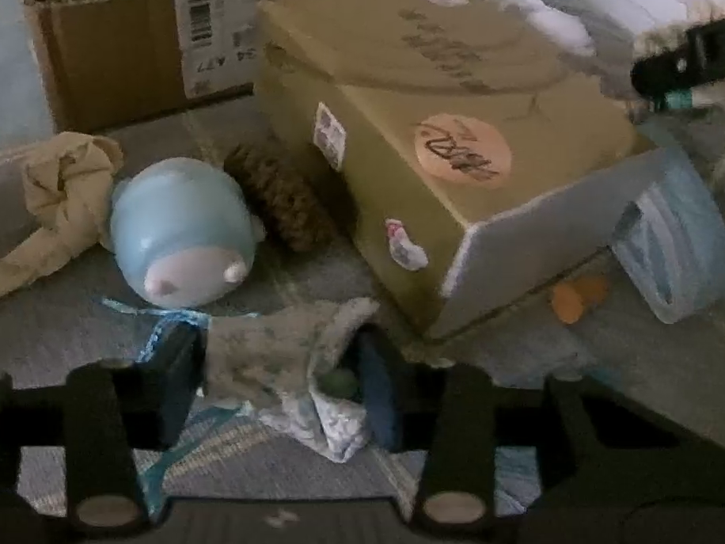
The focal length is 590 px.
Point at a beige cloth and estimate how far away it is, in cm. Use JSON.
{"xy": [70, 174], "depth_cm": 19.4}
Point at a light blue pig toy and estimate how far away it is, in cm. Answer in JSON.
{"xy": [184, 227], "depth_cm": 17.0}
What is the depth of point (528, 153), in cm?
16.5
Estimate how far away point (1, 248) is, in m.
0.21
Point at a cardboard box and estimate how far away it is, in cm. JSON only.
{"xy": [130, 42], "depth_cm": 22.5}
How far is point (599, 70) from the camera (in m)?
0.30
